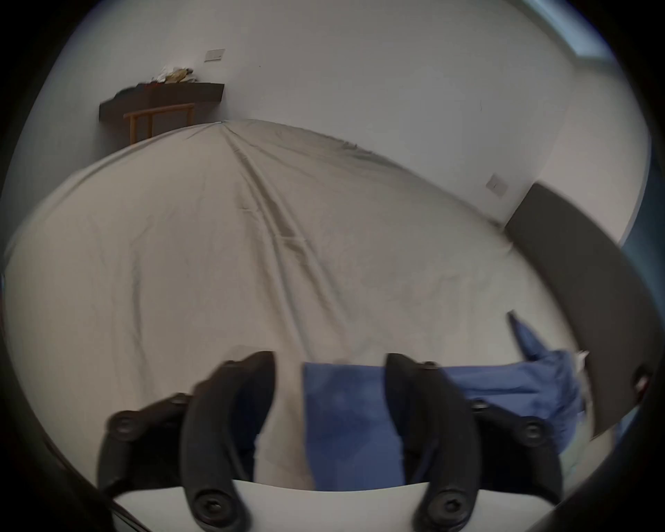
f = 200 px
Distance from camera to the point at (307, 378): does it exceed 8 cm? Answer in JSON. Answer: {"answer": true}
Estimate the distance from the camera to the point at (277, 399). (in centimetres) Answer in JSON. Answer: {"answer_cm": 11.9}
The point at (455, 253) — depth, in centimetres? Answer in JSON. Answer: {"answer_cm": 40.8}
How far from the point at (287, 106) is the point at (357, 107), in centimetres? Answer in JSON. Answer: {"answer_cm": 43.2}
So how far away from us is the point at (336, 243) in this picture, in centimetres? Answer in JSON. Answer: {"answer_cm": 28.1}
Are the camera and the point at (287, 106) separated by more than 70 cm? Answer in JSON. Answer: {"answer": true}
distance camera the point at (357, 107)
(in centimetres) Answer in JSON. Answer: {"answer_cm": 89.9}
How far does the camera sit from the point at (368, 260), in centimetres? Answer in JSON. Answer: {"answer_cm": 27.6}
